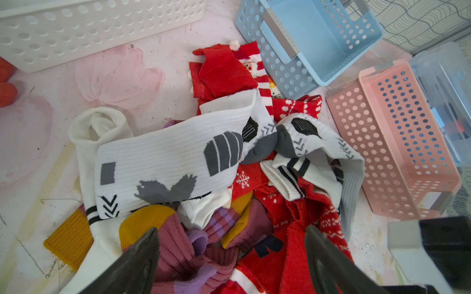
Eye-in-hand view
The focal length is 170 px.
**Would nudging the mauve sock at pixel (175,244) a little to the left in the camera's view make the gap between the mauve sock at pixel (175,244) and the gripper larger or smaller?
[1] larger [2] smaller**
[1]

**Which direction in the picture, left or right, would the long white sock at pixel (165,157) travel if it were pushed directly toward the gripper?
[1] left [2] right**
[2]

